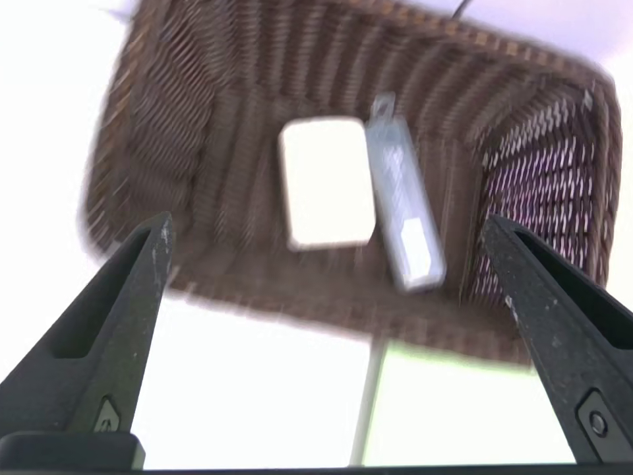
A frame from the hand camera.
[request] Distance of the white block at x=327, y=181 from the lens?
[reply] roughly 317mm
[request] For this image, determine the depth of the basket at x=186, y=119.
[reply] roughly 299mm
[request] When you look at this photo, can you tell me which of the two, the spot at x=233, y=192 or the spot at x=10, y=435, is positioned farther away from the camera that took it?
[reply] the spot at x=233, y=192
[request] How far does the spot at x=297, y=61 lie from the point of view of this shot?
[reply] roughly 318mm
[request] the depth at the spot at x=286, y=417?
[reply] roughly 312mm
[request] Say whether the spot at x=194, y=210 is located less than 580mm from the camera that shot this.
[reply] yes
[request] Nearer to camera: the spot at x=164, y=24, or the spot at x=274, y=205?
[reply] the spot at x=164, y=24
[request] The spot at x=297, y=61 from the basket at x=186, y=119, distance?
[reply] roughly 94mm
